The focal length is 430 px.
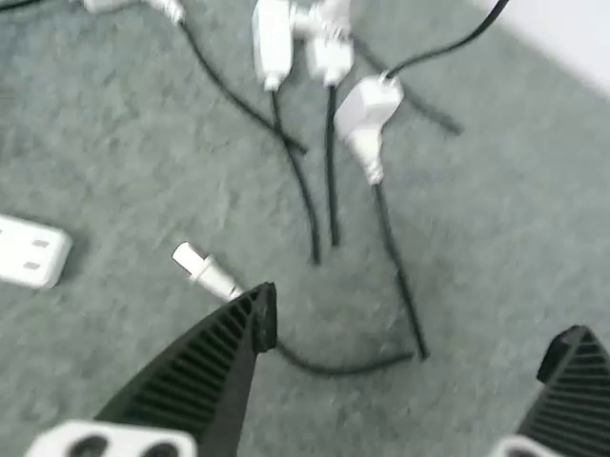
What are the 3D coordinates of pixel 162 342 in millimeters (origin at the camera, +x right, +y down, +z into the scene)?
(-86, 65, 245)

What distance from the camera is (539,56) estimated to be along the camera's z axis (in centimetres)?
40.6

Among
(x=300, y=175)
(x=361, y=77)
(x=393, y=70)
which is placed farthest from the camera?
(x=361, y=77)

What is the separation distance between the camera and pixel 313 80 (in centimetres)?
31.9

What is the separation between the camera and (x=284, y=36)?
11.12 inches

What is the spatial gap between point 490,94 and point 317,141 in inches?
6.78

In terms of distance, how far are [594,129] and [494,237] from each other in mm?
173

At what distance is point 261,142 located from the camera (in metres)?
0.293

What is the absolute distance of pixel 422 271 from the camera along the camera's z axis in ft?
1.015

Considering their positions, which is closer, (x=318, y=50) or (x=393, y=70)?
(x=393, y=70)

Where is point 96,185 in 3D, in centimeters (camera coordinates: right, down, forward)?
(-12.7, -2.6, 25.3)

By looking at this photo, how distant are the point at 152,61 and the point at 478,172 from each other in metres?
0.256

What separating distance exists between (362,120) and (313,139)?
0.127 feet

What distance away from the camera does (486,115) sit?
366 mm

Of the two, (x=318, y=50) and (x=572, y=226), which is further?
(x=572, y=226)

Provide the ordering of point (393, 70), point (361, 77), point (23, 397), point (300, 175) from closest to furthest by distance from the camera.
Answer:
point (23, 397) < point (393, 70) < point (300, 175) < point (361, 77)

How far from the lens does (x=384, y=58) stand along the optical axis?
0.345m

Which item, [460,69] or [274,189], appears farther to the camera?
[460,69]

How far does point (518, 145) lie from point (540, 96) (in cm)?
6.3

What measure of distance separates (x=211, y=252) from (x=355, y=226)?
10.0 centimetres

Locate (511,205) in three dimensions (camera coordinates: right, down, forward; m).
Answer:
(0.160, -0.019, 0.351)

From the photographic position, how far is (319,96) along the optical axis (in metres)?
0.317

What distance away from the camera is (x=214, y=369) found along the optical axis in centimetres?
9.3
